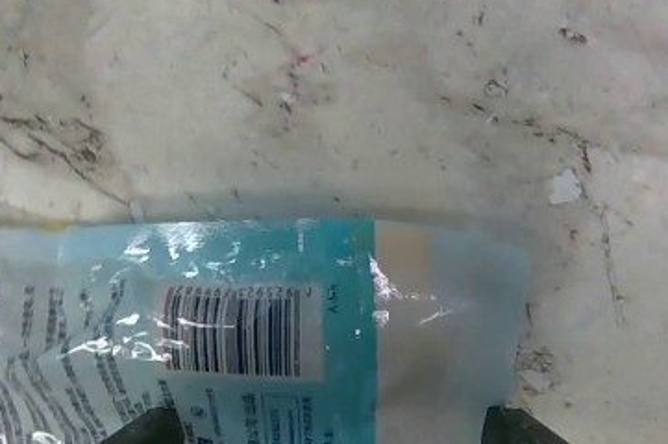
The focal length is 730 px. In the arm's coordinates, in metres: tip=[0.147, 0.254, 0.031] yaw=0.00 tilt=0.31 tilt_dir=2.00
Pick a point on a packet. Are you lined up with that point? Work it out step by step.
Packet: at (330, 357)
Where the gripper would land: (330, 421)
Offset right in the image ≈ 0.000 m
Offset up in the image ≈ 0.017 m
Image right, in the arm's axes = (cos(yaw), sin(yaw)) = (cos(0.00), sin(0.00)) = (1.000, 0.000)
Image up, in the arm's axes = (-sin(yaw), cos(yaw)) = (0.000, 1.000)
Move = offset right × image right + offset up × image up = 0.000 × (1.000, 0.000) + 0.017 × (0.000, 1.000) = (0.000, 0.017) m
Goal = tip + move = (0.147, 0.254) + (0.000, 0.017) = (0.147, 0.271) m
Length of the move = √(0.000² + 0.017²) = 0.017 m
Lined up (within 0.02 m)? 0.017 < 0.02, so yes
